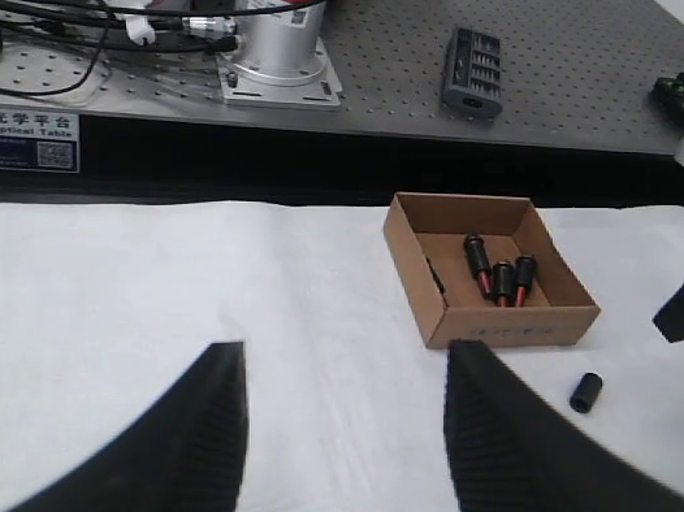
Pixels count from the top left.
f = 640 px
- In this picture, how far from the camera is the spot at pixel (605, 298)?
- 64.7 centimeters
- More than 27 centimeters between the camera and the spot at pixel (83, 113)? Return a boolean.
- True
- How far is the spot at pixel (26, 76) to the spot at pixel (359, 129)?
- 32.2 centimeters
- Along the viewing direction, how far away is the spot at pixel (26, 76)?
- 59.4 centimeters
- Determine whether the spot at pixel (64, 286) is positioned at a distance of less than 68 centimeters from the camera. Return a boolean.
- True
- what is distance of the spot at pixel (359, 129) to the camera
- 66.4 centimeters
